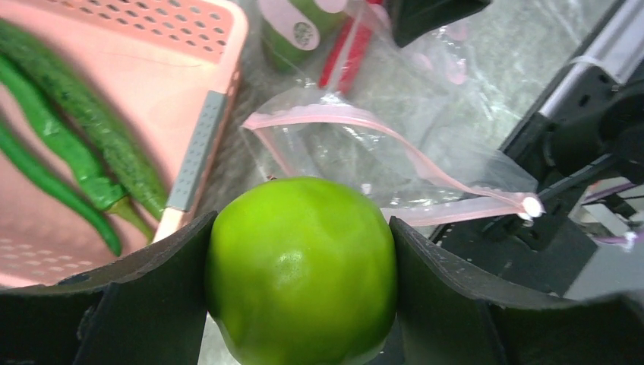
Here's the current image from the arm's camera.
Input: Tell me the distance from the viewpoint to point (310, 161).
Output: 298 millimeters
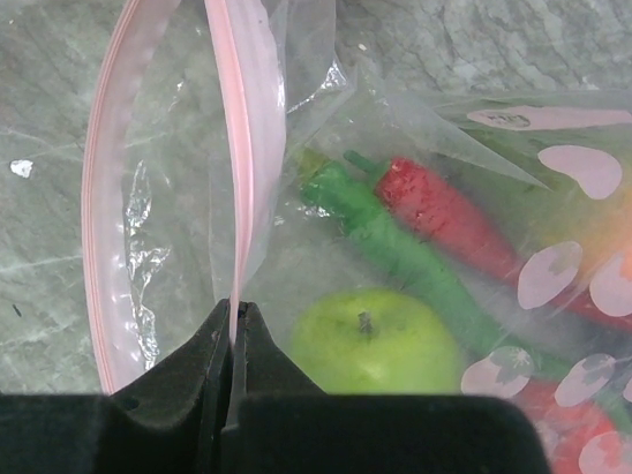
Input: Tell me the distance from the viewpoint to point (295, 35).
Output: 249 millimeters
